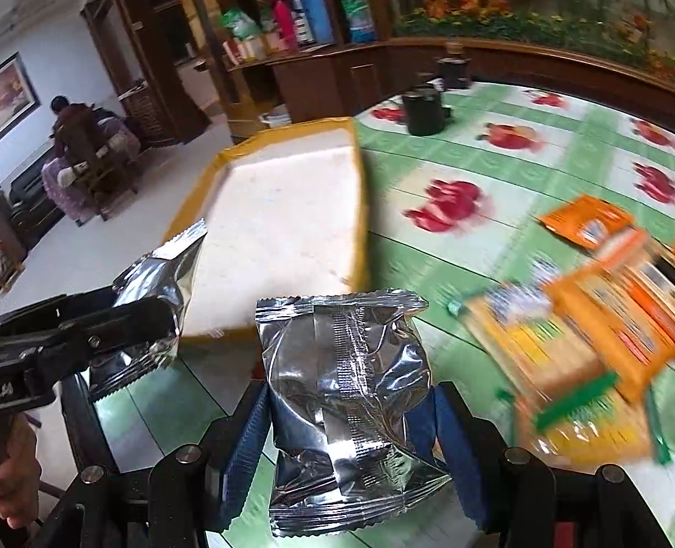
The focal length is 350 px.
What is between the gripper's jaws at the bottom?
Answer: A shiny silver packet is between the gripper's jaws.
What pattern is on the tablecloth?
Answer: Green checks with red fruit
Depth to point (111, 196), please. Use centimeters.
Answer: 279.5 centimeters
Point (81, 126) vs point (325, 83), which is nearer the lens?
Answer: point (325, 83)
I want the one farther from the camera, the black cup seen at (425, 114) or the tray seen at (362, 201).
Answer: the black cup
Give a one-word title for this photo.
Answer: Gripping
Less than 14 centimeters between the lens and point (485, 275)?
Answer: nope
